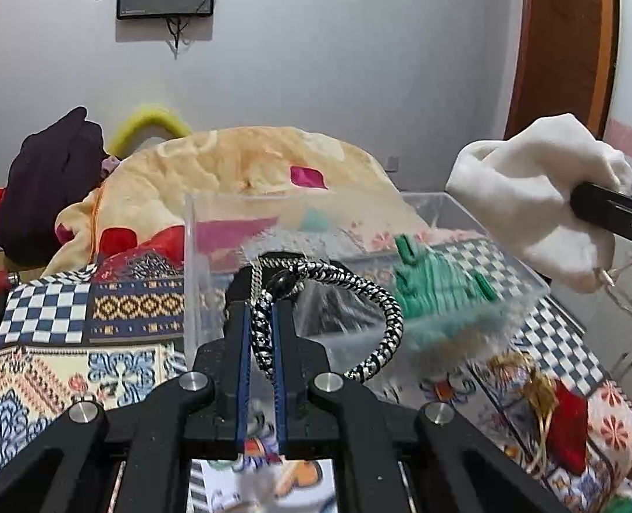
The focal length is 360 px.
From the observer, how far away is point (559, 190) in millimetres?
141

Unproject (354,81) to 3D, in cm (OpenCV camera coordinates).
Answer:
(21.4, -85.4, 161.0)

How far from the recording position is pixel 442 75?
5.827ft

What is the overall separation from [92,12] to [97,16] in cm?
3.5

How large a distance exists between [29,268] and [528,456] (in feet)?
3.03

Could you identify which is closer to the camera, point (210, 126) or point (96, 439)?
point (96, 439)

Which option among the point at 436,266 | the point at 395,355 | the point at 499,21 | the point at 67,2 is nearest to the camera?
the point at 395,355

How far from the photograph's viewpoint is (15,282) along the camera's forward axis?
1.810ft

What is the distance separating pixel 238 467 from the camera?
7.07 inches

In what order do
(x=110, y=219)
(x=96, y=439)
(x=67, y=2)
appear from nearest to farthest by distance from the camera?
(x=96, y=439) → (x=110, y=219) → (x=67, y=2)

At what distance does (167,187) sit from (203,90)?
0.88 meters

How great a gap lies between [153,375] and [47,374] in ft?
0.27

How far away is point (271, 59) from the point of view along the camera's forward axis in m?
1.41

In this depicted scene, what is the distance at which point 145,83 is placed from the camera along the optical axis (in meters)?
1.25

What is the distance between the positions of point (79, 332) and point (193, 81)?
4.604 feet

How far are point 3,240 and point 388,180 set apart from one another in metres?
0.97

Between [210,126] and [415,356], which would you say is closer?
[415,356]

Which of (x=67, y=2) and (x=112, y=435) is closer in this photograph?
(x=112, y=435)

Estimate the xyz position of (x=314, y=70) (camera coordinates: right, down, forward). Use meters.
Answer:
(0.016, -0.860, 1.508)

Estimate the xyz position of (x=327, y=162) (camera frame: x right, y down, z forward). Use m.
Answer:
(0.030, -0.233, 0.871)

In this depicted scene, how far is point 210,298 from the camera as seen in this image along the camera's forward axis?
0.29 metres

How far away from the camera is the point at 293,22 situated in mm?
1341

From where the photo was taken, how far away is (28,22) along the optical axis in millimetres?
863
